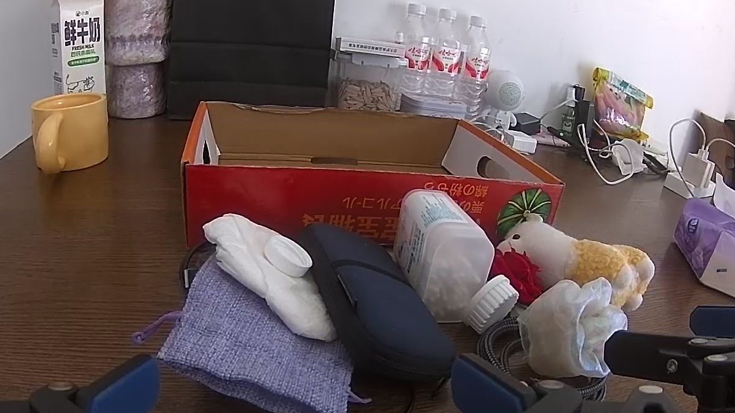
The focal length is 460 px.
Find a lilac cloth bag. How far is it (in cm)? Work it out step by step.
Position in the image: (228, 340)
Endpoints: (183, 309), (352, 393)
Apparent size = √((352 − 183)² + (393 − 309)²) = 189 px
True size ≈ 9.1 cm
Distance from the camera = focal length × true size ÷ apparent size = 460 × 9.1 ÷ 189 = 22.1 cm
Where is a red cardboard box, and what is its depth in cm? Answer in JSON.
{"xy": [307, 149], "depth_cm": 55.4}
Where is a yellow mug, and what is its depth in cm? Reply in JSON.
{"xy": [67, 124], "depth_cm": 45.4}
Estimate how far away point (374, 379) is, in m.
0.246
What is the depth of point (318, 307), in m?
0.244
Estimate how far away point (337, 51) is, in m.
0.683
